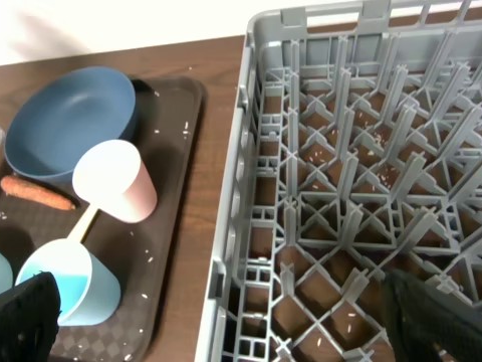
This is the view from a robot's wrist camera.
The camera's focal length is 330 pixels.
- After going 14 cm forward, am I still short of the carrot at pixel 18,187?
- yes
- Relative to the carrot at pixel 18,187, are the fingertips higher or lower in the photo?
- lower
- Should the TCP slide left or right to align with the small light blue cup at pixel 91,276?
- left
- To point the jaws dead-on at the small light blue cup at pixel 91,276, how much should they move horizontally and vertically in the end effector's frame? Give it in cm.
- 10.9 cm left, then 12.7 cm down
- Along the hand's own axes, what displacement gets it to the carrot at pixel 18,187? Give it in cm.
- 26.8 cm left, then 12.3 cm down, then 32.5 cm forward
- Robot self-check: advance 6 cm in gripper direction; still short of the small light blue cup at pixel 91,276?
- yes
